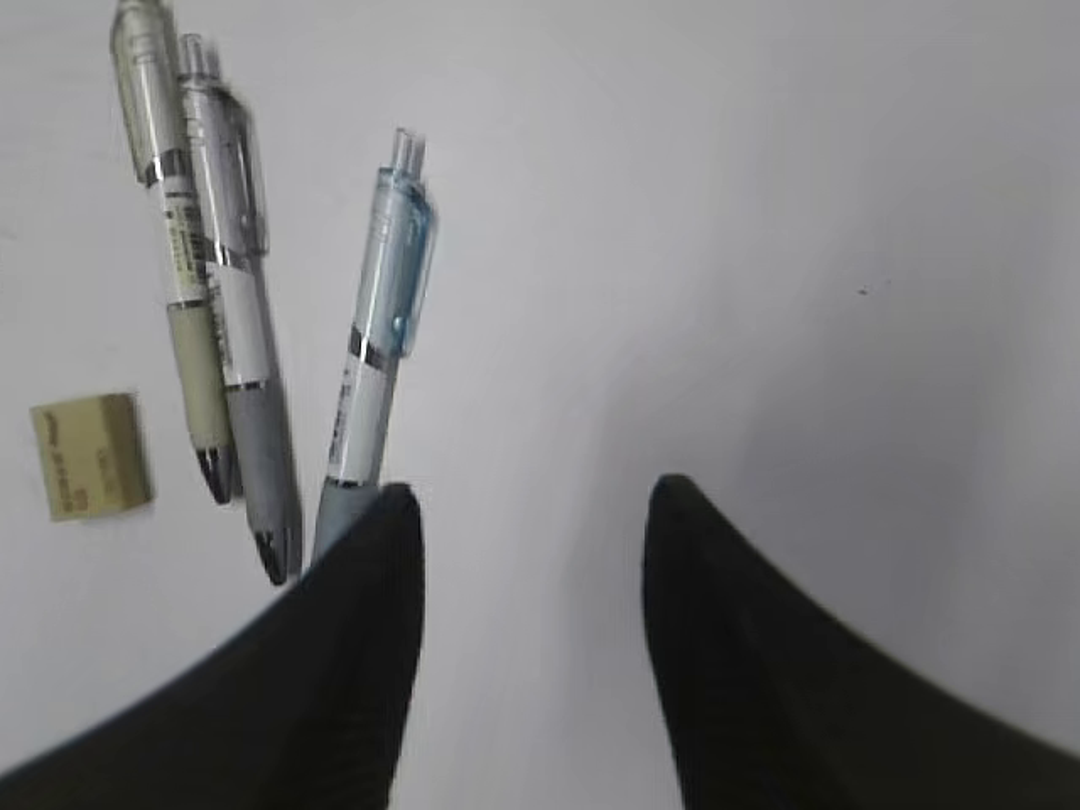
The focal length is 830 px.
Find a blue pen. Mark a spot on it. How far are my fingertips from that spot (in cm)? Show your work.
Where the fingertips would meet: at (535, 547), depth ≈ 12.1 cm
Blue pen: at (387, 321), depth ≈ 21.3 cm
Forward = object depth − fingertip depth = 21.3 − 12.1 = 9.2 cm
Right of the fingertips ≈ -3.9 cm
Down from the fingertips ≈ -3.9 cm
Total distance = √(forward² + right² + down²) = √(9.2² + (-3.9)² + (-3.9)²) = 10.7 cm
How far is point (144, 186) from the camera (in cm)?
22.0
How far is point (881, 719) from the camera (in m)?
0.066
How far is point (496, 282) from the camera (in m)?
0.215
